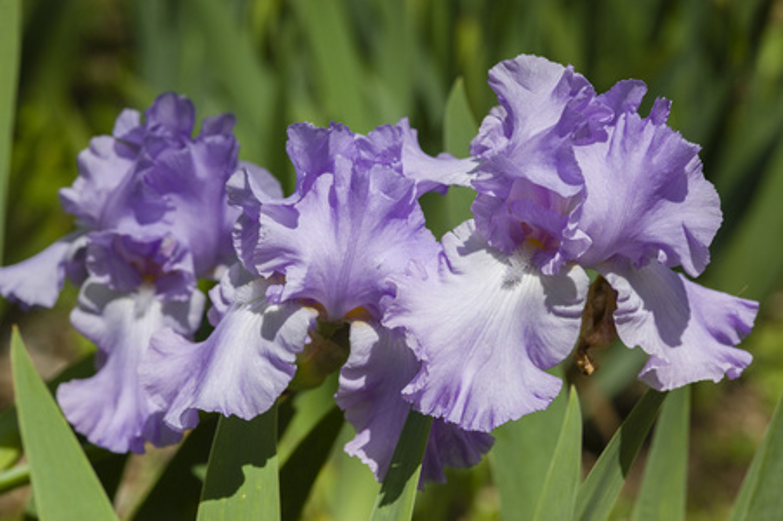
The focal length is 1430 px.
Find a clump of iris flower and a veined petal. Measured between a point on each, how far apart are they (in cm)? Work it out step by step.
Clump of iris flower: pixel (558, 233), depth ≈ 55.1 cm
Veined petal: pixel (486, 332), depth ≈ 53.0 cm
Gap across the image ≈ 4.7 cm
Depth gap = 55.1 - 53.0 = 2.1 cm
Total distance = sqrt(gap across the image^2 + depth gap^2) = sqrt(4.7^2 + 2.1^2) = 5.1 cm
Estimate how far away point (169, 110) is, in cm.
66.0
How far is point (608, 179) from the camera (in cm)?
54.3
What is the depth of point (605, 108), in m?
0.551
